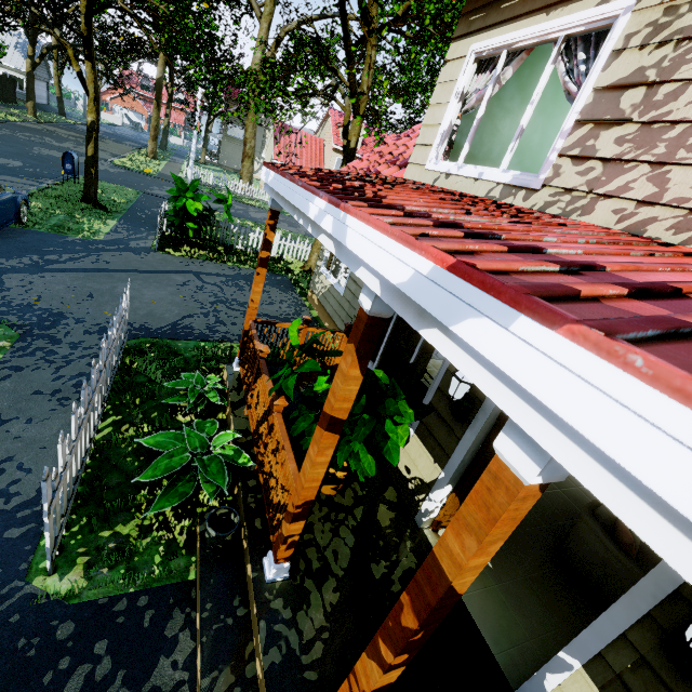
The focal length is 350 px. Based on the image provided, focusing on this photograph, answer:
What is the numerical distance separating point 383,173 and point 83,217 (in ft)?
33.0

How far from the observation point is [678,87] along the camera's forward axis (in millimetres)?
2326

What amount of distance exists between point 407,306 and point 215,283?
9.28 m

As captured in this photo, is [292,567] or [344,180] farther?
[344,180]

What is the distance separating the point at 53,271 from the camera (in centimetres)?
762

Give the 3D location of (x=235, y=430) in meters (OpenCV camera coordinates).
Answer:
(-1.41, 1.08, 4.39)

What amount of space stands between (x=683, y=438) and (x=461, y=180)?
4155 millimetres

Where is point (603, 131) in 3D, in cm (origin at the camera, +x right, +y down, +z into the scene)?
(203, -169, 272)

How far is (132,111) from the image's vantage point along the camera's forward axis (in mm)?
65062

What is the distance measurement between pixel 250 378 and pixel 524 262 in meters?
4.22

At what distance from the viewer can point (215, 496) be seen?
402cm

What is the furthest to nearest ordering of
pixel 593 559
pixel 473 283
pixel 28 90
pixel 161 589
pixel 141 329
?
1. pixel 28 90
2. pixel 141 329
3. pixel 593 559
4. pixel 161 589
5. pixel 473 283

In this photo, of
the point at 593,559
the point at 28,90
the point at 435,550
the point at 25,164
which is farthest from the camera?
the point at 28,90

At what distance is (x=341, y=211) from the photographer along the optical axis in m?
2.04

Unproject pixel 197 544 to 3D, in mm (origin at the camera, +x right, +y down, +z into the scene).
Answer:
(-1484, 1980, 3453)

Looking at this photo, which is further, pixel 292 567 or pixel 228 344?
pixel 228 344

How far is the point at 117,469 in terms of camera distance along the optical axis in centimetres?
400

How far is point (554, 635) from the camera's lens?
11.2 ft

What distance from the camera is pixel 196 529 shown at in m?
3.62

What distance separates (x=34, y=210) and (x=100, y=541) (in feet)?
39.2

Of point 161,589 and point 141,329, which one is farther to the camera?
point 141,329

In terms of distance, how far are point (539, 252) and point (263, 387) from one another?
3.38 meters

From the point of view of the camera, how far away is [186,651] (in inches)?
109
